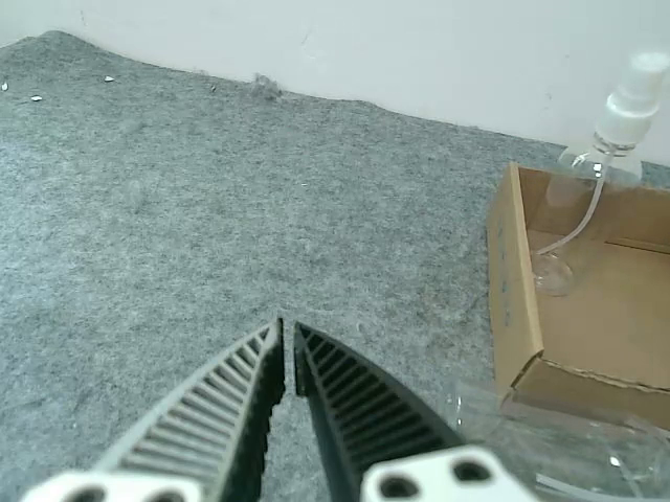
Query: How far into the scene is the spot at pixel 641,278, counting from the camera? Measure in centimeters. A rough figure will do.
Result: 34 centimeters.
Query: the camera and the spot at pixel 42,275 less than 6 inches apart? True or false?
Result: False.
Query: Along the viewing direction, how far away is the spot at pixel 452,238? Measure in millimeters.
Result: 366 millimeters.
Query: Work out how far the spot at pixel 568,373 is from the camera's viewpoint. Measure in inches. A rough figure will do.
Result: 9 inches.
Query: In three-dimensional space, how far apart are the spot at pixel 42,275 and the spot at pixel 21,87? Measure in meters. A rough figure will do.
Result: 0.31 meters.
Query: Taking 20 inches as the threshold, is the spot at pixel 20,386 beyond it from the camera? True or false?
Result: False.
